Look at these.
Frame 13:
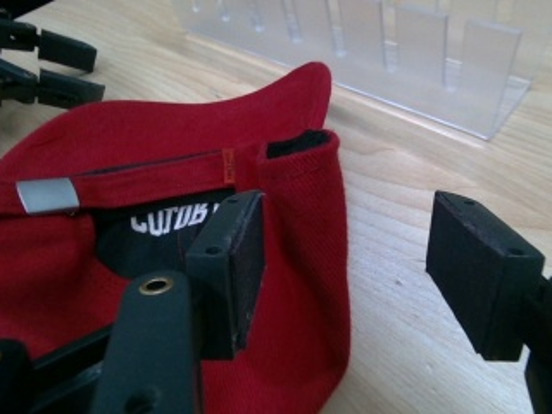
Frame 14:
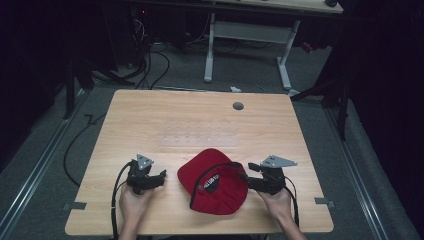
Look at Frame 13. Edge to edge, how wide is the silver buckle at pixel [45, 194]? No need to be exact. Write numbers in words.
fifteen millimetres
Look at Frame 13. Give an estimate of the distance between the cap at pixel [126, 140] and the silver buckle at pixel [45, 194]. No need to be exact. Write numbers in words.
sixty-seven millimetres
